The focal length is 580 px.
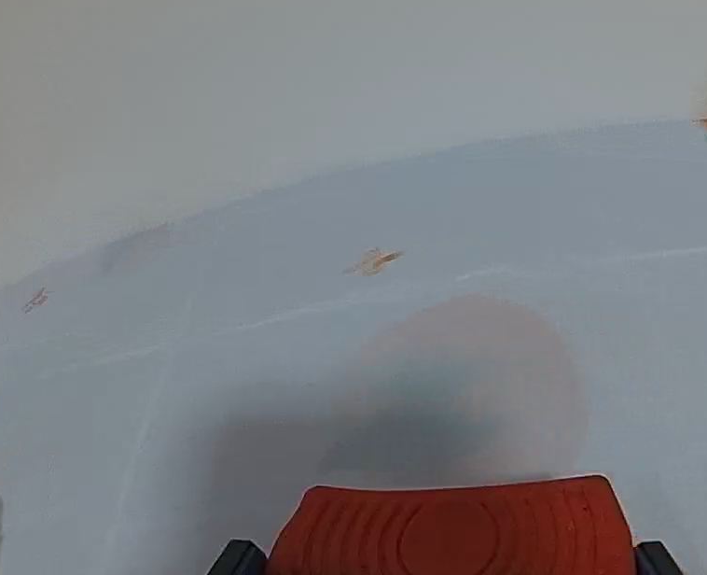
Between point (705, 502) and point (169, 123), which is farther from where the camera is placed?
point (169, 123)

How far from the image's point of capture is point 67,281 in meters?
0.314

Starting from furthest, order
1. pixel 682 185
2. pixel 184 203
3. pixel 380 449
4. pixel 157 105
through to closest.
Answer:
pixel 184 203 → pixel 157 105 → pixel 682 185 → pixel 380 449

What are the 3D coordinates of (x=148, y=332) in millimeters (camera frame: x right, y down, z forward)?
(-91, 17, 242)

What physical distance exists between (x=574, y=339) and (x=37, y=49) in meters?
0.303

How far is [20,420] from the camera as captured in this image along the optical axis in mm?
222

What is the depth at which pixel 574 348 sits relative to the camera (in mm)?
170

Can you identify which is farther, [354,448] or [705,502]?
[354,448]

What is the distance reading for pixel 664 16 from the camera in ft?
0.842

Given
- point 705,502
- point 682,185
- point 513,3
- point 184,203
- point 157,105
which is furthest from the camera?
point 184,203

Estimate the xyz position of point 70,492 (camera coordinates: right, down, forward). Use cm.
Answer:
(-10.5, 6.7, 17.9)

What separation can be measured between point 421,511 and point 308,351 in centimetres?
9.7

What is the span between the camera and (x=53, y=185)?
0.316 metres

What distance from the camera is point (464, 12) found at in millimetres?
265

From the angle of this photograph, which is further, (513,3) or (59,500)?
(513,3)

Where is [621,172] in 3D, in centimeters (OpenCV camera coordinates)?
(12.4, -5.9, 24.9)

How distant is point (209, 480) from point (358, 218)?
143 mm

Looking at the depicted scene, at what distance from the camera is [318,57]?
11.06 inches

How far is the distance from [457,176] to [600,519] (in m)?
0.204

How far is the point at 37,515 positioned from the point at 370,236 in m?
0.178

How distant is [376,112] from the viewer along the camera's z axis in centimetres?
30.1

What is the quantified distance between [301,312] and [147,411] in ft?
0.230

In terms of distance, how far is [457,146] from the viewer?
30.6 cm
